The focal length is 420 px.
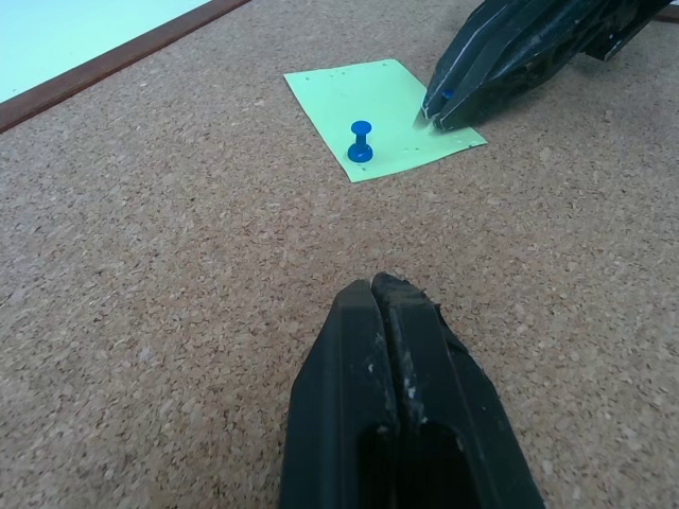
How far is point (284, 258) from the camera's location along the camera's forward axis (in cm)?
11.7

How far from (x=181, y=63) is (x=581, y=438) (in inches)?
8.42

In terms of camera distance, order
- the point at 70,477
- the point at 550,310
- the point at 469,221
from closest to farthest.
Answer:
the point at 70,477 < the point at 550,310 < the point at 469,221

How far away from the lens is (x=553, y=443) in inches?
3.29

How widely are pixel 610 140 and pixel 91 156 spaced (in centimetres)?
18.9

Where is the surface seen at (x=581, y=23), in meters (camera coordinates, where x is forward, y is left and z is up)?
(0.139, -0.082, 0.080)

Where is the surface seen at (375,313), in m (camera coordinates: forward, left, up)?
(0.080, -0.007, -0.011)

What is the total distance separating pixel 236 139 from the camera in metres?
0.154

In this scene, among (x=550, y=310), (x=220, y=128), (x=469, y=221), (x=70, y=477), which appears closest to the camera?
(x=70, y=477)

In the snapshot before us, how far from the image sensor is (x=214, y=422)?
8.8 centimetres

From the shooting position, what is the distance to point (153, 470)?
82 mm

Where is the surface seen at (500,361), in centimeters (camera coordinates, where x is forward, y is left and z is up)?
(9.5, -3.7, -2.4)

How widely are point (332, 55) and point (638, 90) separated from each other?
5.24 inches

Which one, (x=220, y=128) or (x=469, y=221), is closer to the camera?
(x=469, y=221)

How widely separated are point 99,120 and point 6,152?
34mm

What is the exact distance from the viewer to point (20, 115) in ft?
0.550

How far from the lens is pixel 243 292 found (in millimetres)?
109

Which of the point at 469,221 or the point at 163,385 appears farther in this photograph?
the point at 469,221

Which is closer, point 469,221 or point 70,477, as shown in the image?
point 70,477

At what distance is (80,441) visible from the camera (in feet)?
0.282

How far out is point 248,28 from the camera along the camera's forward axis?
0.222 m

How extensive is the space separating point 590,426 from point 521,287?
36mm

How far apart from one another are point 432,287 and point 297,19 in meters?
0.190
